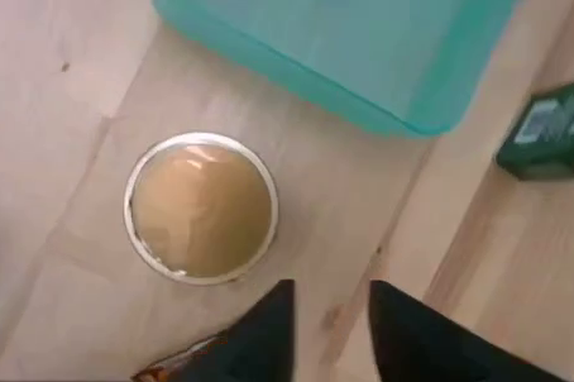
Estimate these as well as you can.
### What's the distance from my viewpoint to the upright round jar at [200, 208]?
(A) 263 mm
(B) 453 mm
A

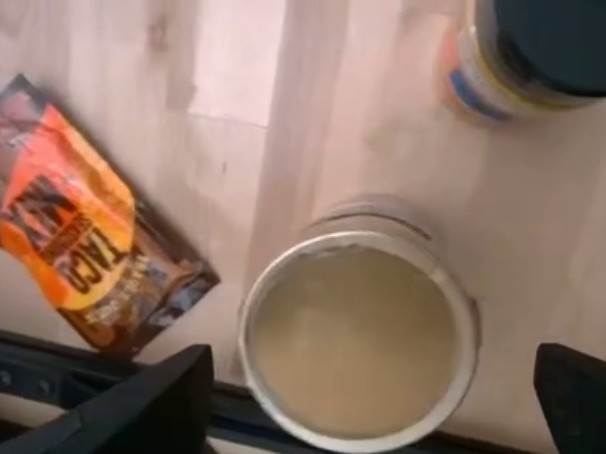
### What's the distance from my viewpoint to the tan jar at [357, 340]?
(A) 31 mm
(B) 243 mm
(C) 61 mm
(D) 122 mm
D

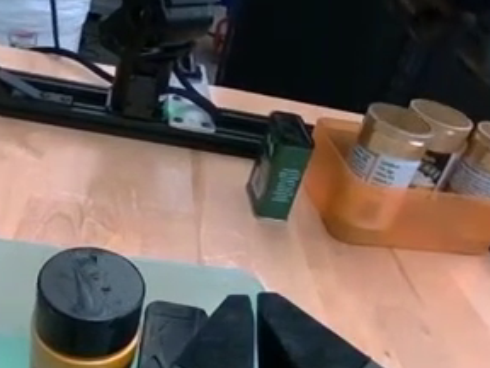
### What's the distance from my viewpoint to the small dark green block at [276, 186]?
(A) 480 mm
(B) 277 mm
A

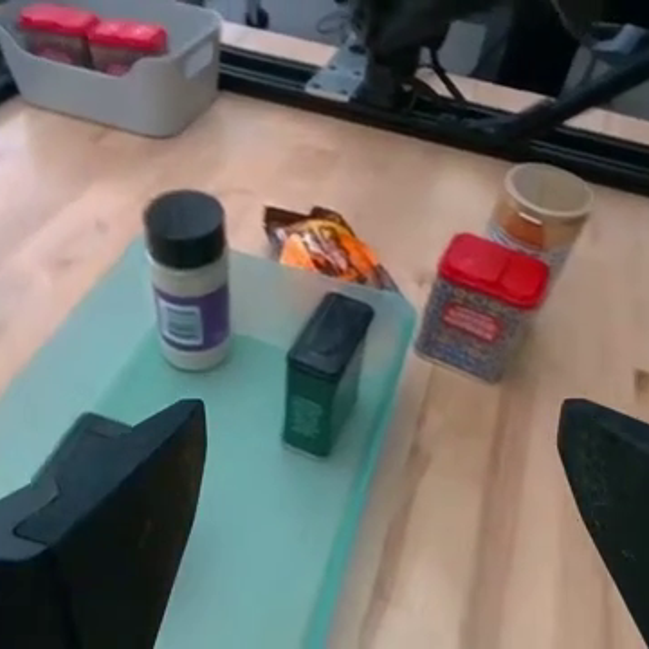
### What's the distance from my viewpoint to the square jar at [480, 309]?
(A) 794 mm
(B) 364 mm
B

